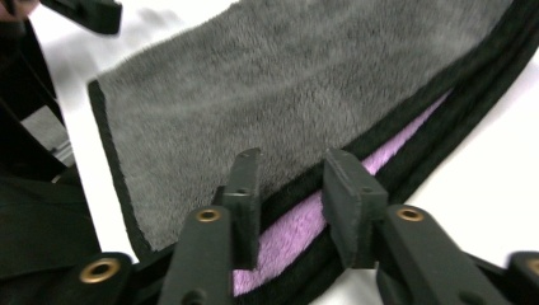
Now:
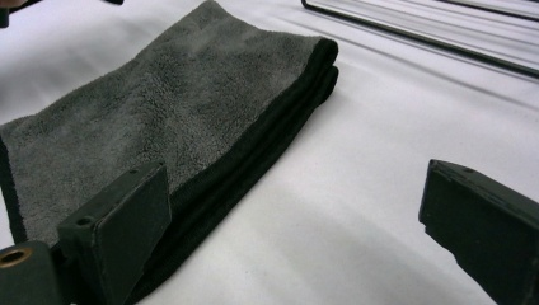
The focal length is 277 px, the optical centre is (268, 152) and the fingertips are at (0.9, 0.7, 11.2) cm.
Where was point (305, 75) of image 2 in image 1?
[494, 37]
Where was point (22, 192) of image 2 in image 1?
[120, 147]
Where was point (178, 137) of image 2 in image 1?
[302, 105]
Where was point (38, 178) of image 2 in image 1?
[132, 132]
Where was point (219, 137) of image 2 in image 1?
[356, 110]
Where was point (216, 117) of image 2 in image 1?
[355, 83]
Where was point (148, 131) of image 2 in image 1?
[260, 93]
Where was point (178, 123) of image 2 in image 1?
[304, 88]
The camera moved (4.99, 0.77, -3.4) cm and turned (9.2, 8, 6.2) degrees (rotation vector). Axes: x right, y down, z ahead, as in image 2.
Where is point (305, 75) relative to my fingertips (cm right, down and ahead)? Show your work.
In image 1: (494, 37)
Lens distortion: small
With the camera's turn undone = (494, 37) rotated by (-9.2, -8, -6.2) degrees = (417, 76)
Disparity in x = 417 − 305 = 112 px
Pixels from centre = 417 − 268 = 149 px
Depth = (focal length × move right − pixels from centre × move ahead) / disparity = (277 × 4.99 − 149 × (-3.4)) / 112 = (1382.23 − (-506.6)) / 112 = 1888.83 / 112 = 16.9 cm
Right of the camera = (x − centre x) × depth / focal length = (305 − 268) × 16.9 / 277 = 2.3 cm
Down from the camera = (y − centre y) × depth / focal length = (75 − 152) × 16.9 / 277 = -4.7 cm
From the fingertips = (right, down, depth) − fingertips = (2.3, -4.7, 16.9) − (0.9, 0.7, 11.2) = (1.4, -5.4, 5.7) cm
Between the fingers? no
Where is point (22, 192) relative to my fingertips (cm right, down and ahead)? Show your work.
In image 1: (120, 147)
Lens distortion: small
With the camera's turn undone = (120, 147) rotated by (-9.2, -8, -6.2) degrees = (66, 213)
Disparity in x = 66 − 22 = 44 px
Pixels from centre = 66 − 268 = -202 px
Depth = (focal length × move right − pixels from centre × move ahead) / disparity = (277 × 4.99 − (-202) × (-3.4)) / 44 = (1382.23 − 686.8) / 44 = 695.43 / 44 = 15.8 cm
Right of the camera ≈ -14.2 cm
Down from the camera ≈ 2.3 cm
From the fingertips = (right, down, depth) − fingertips = (-14.2, 2.3, 15.8) − (0.9, 0.7, 11.2) = (-15.1, 1.6, 4.6) cm
Between the fingers? no
